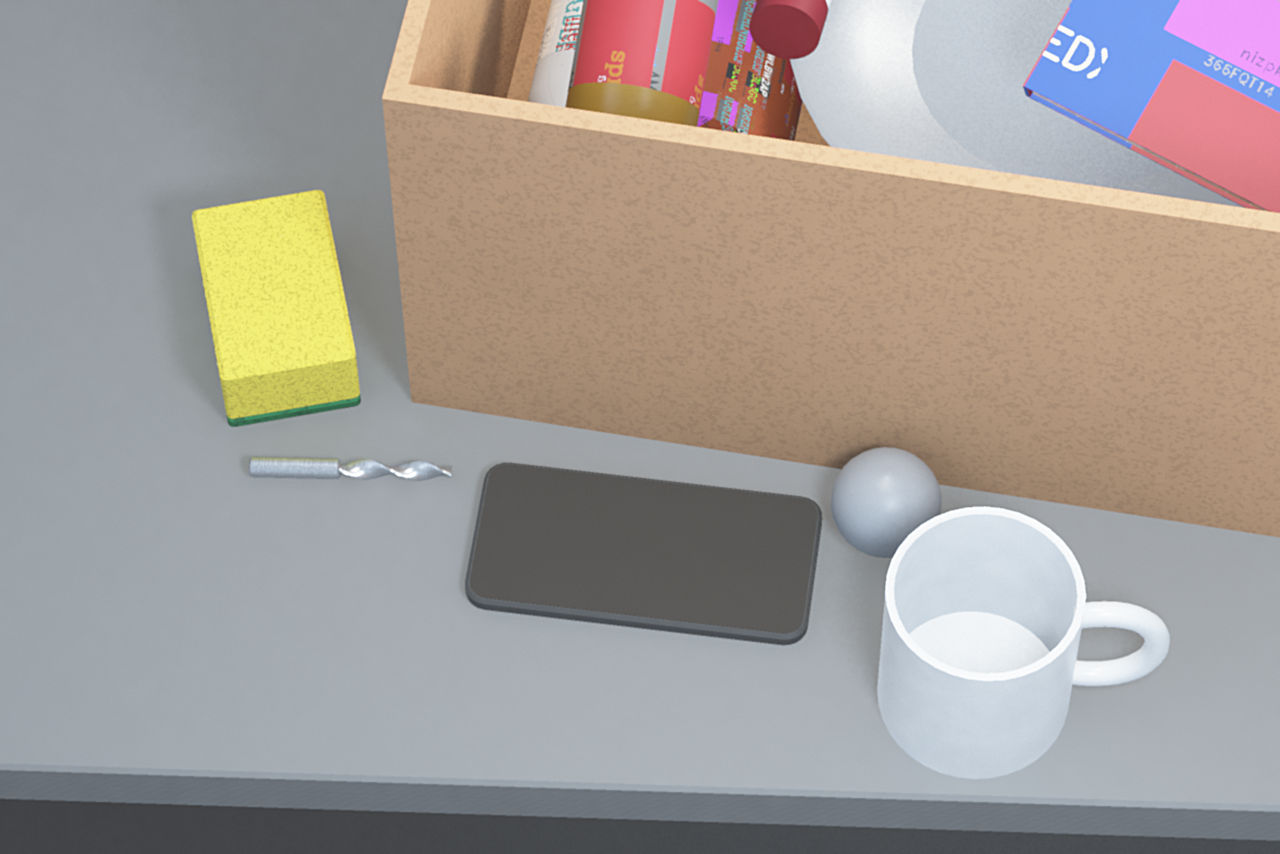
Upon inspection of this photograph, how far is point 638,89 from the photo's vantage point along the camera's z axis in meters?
1.733

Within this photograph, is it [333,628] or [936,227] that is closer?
[936,227]

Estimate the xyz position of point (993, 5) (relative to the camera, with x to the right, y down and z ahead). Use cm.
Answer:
(15.4, -18.3, 187.7)

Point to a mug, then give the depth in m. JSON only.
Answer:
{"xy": [990, 623], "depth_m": 1.790}

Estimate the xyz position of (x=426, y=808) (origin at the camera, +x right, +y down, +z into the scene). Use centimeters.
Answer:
(-8.8, 15.7, 177.8)

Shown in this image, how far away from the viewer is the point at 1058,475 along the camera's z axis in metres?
1.806

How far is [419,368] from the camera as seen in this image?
182.9 cm

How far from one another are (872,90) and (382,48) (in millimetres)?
243

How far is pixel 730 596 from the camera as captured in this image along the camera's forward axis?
70.57 inches

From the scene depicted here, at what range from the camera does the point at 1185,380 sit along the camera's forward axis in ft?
5.670

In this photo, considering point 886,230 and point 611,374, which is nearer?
point 886,230

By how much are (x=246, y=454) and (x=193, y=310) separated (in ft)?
0.257

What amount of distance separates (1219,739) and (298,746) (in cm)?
37.7

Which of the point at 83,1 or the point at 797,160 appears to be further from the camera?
the point at 83,1

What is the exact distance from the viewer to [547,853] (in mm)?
2751

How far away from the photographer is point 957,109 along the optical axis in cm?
184.7

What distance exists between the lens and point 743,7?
185.7cm

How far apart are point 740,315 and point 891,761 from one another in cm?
19.2
